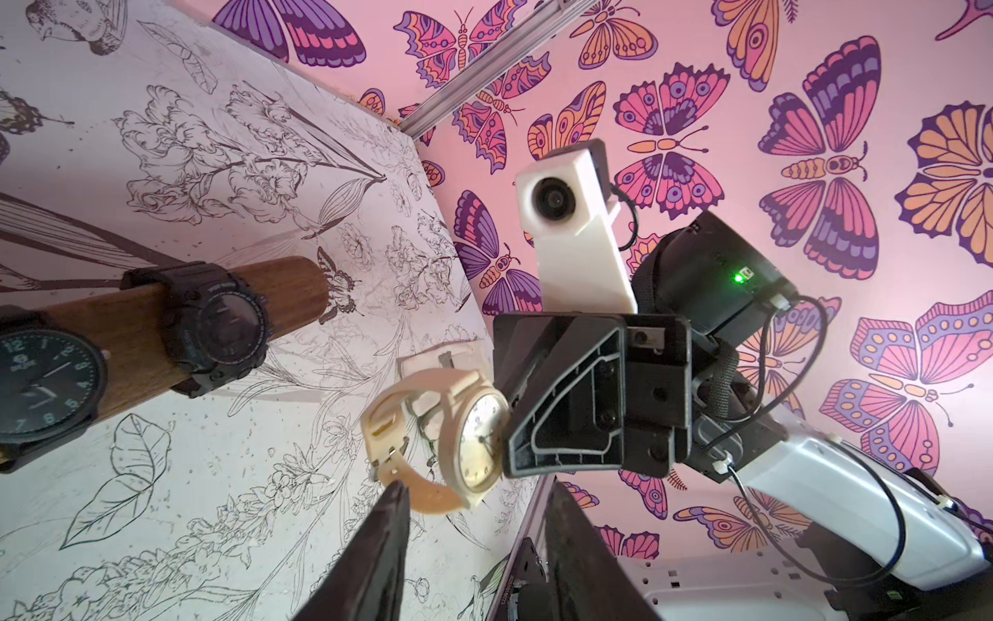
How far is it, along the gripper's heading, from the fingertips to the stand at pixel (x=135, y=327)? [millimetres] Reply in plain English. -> Along the tool axis, the stand at pixel (x=135, y=327) sits beyond the tool tip by 79mm.
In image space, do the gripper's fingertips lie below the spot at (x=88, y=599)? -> No.
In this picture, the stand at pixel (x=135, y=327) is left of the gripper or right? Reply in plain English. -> The side of the gripper that the stand at pixel (x=135, y=327) is on is the left.
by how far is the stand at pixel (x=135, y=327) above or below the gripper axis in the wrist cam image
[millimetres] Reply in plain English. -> To bring the jaws onto the stand at pixel (x=135, y=327) vertically in the wrist view, the gripper should travel 5mm up.
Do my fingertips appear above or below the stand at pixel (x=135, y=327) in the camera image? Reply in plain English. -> The fingertips appear below the stand at pixel (x=135, y=327) in the camera image.
